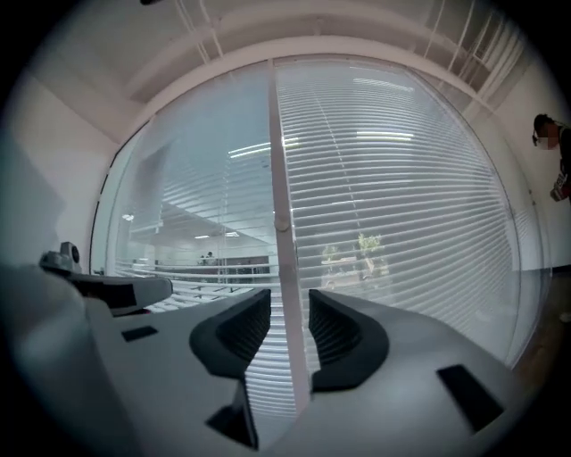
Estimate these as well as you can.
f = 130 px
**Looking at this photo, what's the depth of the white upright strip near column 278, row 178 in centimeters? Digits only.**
31.7

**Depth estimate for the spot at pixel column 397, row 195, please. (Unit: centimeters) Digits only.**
28.5

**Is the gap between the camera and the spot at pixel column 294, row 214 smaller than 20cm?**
No

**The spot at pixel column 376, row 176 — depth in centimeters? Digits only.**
30.3

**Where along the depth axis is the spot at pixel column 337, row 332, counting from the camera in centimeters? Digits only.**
6.6

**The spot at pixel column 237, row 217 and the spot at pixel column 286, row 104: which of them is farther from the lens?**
spot at pixel column 286, row 104

